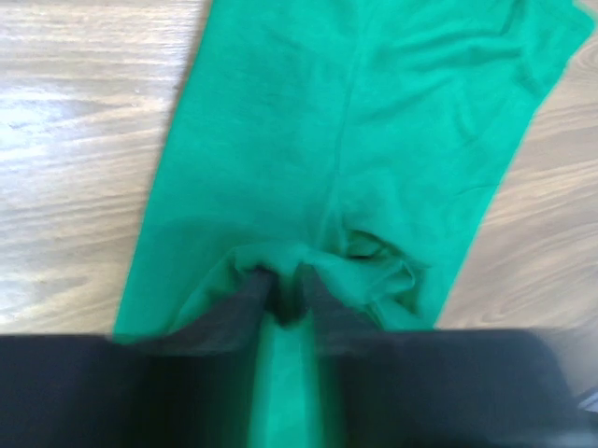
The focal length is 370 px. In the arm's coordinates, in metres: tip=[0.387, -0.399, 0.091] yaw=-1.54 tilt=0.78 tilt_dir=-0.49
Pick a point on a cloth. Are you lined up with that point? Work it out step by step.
Cloth: at (327, 140)
Going straight down, the gripper lands at: (241, 235)
Error right in the picture ≈ 0.053 m
Error up in the picture ≈ 0.051 m
Picture right, in the arm's axes = (cos(yaw), sin(yaw)) = (cos(-1.54), sin(-1.54)) = (0.031, -1.000)
Picture up, in the arm's axes = (-sin(yaw), cos(yaw)) = (1.000, 0.031)
Move = error right * picture right + error up * picture up = 0.053 * (0.031, -1.000) + 0.051 * (1.000, 0.031) = (0.053, -0.051) m
Target = tip + move = (0.387, -0.399) + (0.053, -0.051) = (0.440, -0.450) m
Distance to move = sqrt(0.053^2 + (-0.051)^2) = 0.074 m
Lined up (within 0.02 m)? 0.074 >= 0.02, so no
